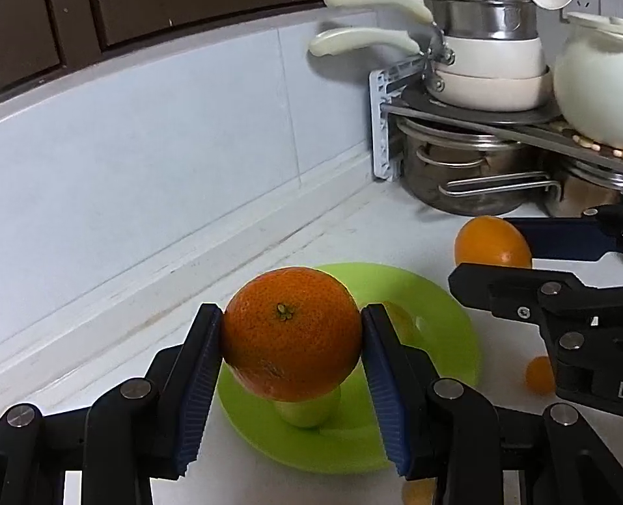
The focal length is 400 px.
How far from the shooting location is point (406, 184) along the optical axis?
56.6 centimetres

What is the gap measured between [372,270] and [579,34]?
1.081 ft

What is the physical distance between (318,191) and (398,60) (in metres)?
0.24

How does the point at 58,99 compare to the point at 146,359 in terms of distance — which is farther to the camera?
the point at 146,359

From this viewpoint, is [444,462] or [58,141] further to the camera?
[58,141]

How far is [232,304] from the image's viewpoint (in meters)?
0.11

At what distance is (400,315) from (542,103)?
318 millimetres

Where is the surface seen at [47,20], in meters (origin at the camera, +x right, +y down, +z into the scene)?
(-0.246, -0.211, 0.265)

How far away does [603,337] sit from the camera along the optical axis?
0.267 ft

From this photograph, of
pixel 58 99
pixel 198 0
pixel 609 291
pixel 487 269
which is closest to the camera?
pixel 609 291

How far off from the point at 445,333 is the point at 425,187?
0.747 feet

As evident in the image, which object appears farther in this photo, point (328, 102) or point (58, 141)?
point (328, 102)

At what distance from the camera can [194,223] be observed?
0.41m

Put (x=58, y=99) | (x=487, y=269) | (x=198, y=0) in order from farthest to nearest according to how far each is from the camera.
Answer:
1. (x=198, y=0)
2. (x=58, y=99)
3. (x=487, y=269)

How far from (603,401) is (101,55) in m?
0.44

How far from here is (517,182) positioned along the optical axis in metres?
0.42

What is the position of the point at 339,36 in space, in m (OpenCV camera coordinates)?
(0.033, -0.233, 0.389)

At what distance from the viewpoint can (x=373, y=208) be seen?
20.64 inches

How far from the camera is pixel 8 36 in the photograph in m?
0.24

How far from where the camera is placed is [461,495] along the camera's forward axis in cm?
5.4

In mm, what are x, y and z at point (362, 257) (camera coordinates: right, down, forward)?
(58, 6, 447)

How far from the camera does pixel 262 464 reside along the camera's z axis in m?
0.27

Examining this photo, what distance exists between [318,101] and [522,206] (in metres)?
0.31
